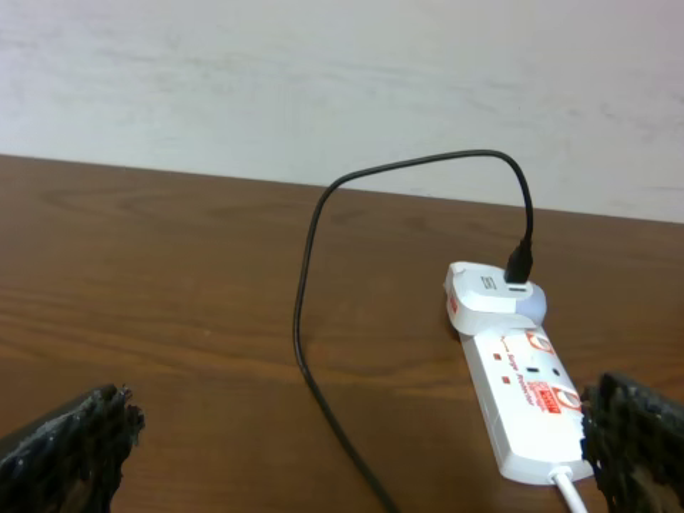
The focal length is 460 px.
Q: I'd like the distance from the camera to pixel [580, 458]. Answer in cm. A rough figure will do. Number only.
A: 26
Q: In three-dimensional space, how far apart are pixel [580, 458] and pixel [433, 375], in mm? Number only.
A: 107
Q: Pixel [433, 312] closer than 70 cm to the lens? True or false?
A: true
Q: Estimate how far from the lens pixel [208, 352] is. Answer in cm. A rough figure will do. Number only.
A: 34
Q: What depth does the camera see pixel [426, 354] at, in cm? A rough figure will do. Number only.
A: 36
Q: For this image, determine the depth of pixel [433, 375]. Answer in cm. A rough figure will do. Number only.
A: 34
